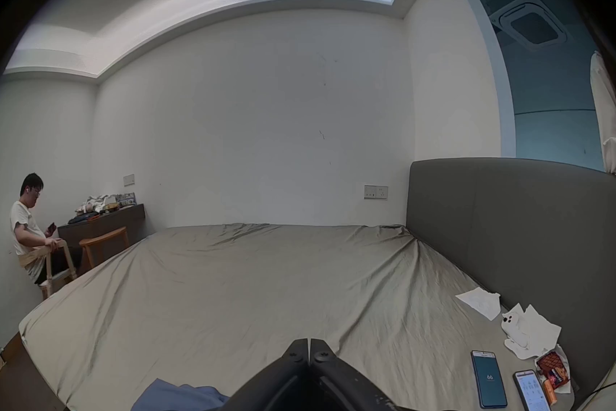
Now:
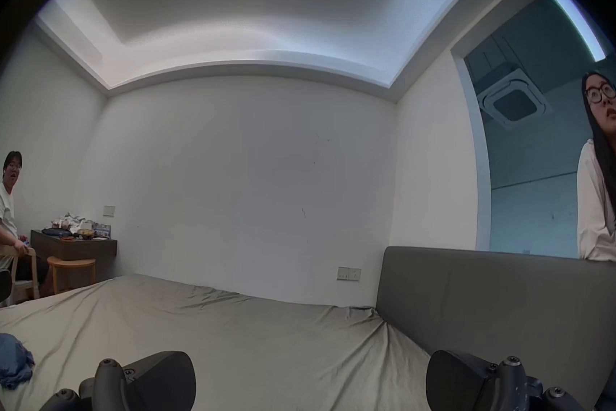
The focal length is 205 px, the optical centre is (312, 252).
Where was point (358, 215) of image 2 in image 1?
[379, 131]
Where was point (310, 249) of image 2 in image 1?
[333, 170]
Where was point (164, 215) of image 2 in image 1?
[183, 166]
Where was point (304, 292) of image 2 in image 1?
[332, 215]
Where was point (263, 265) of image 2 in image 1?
[288, 192]
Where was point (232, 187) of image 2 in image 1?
[245, 124]
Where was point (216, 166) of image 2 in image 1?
[225, 108]
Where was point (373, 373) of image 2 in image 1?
[403, 283]
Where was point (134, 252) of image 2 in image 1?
[161, 209]
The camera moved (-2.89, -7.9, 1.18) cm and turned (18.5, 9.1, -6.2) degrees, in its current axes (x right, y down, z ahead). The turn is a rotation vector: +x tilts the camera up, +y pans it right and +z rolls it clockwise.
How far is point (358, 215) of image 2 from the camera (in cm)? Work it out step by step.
In image 1: (379, 131)
Lens distortion: too large to triangulate
Depth ≈ 148.6 cm
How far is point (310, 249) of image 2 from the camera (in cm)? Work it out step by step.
In image 1: (333, 170)
Lens distortion: small
With the camera's turn undone = (333, 170) rotated by (-18.5, -9.1, 6.2) degrees = (304, 241)
Parallax in y = 241 − 249 = -8 px, too small to triangulate
Depth ≈ 145.6 cm
